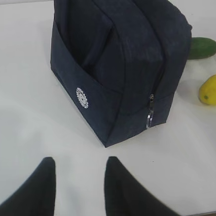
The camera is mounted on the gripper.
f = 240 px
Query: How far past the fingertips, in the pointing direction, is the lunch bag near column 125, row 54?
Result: 17.2 cm
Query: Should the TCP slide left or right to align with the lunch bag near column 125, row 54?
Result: right
